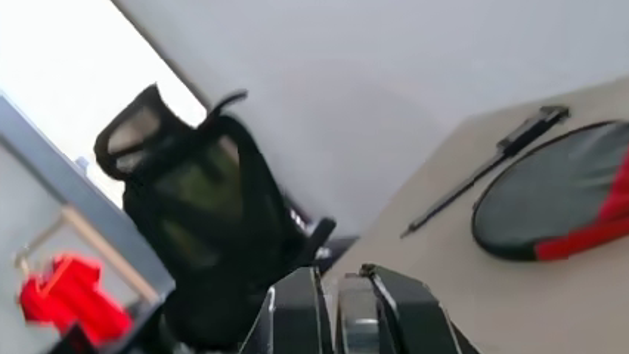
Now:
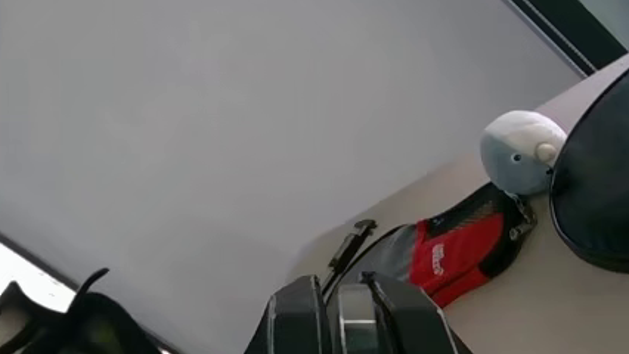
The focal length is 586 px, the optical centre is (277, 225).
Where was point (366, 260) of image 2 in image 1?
[550, 151]
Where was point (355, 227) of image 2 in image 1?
[540, 111]
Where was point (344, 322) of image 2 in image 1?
on the gripper
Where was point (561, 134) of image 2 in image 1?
out of view
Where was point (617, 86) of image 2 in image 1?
out of view
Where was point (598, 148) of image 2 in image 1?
out of view
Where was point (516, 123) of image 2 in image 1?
out of view
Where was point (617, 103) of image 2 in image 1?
out of view
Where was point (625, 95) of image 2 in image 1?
out of view
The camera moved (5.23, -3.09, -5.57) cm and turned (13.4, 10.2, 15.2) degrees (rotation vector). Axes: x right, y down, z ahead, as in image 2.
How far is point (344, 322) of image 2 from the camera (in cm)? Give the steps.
Match in image 1: it moves with the camera, so can't triangulate
Depth by eye ≈ 7.5 cm
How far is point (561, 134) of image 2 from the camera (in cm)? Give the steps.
Match in image 1: out of view, so can't triangulate
Depth by eye ≈ 46.8 cm
